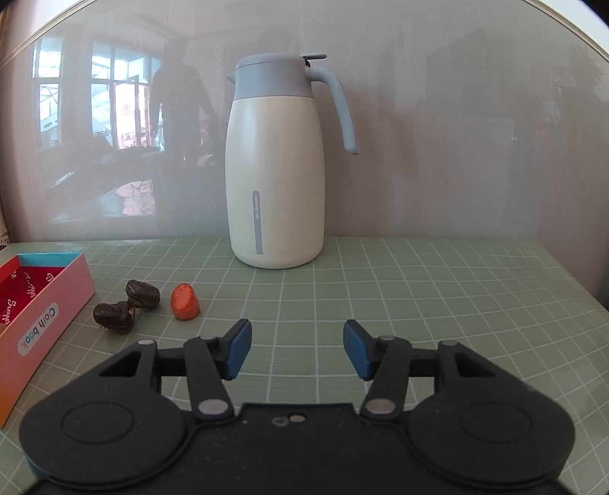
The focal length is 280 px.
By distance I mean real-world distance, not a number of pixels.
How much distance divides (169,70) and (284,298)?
407mm

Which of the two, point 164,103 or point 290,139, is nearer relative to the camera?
point 290,139

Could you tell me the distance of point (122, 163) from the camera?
428 millimetres

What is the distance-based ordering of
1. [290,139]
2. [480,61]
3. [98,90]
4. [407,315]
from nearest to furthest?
[407,315] < [290,139] < [480,61] < [98,90]

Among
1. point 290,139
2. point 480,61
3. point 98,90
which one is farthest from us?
point 98,90

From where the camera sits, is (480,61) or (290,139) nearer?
(290,139)

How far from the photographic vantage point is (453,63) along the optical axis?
32.5 cm

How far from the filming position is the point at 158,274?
0.341 m

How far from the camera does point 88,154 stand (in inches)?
16.46

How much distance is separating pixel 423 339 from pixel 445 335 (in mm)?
24

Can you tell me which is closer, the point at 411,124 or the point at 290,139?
the point at 290,139

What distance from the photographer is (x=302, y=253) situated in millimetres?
348

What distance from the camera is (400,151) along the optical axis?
15.80 inches

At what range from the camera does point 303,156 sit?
11.91 inches

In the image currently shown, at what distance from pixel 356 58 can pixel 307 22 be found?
0.313 feet

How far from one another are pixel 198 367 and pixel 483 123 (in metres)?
0.515

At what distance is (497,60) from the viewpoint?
30.5cm

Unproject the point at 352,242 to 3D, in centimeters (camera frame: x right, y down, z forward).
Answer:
(7.9, -2.4, 41.8)

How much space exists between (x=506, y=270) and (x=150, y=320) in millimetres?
465

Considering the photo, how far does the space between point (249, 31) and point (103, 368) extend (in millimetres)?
462

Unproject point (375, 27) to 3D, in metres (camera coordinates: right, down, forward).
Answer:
(0.117, -0.351, 0.314)

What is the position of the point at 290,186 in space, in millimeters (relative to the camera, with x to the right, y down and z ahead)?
(-9, -80, 309)

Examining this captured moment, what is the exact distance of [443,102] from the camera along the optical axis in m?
0.358
